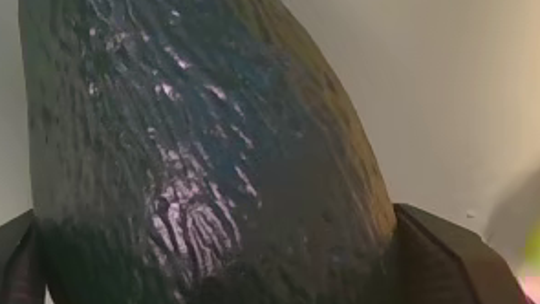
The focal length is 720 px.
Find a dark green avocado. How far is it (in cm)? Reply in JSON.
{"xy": [213, 202], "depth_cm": 10.6}
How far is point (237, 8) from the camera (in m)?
0.112
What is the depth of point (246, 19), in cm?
11.2
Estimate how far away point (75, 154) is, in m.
0.114
